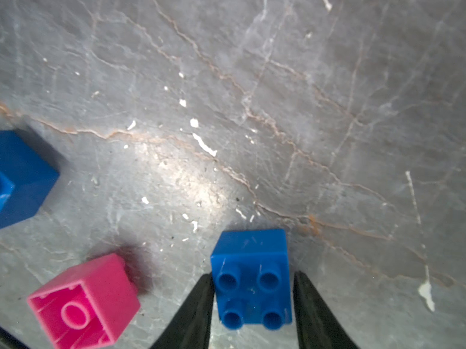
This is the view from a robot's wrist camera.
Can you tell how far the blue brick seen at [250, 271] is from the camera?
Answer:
83 mm.
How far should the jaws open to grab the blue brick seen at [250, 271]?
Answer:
31 mm.
